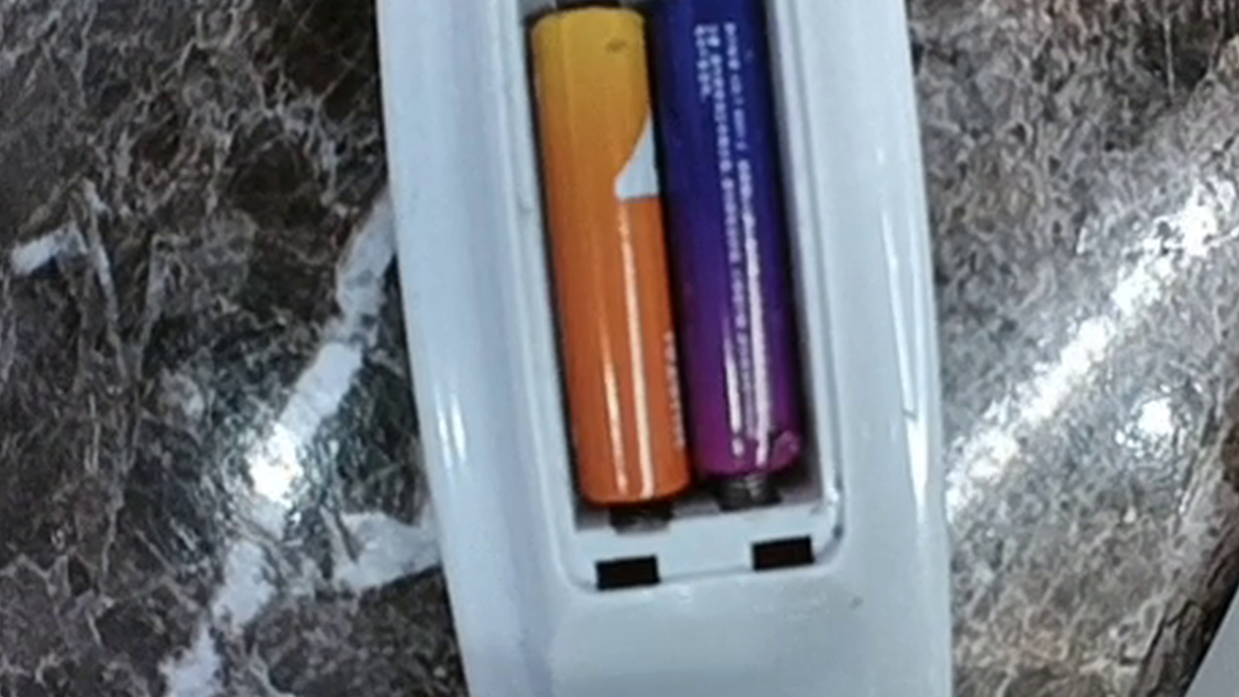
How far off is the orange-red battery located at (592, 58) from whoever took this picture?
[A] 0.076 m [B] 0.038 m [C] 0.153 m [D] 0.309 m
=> A
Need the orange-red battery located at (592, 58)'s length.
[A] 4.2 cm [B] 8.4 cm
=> A
